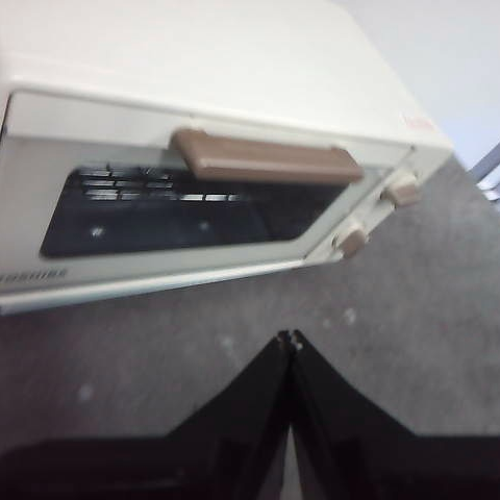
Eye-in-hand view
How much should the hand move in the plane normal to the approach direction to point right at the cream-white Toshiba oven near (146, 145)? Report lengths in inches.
left 3.0 and up 1.4
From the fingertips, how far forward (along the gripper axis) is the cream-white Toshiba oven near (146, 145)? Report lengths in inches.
5.8
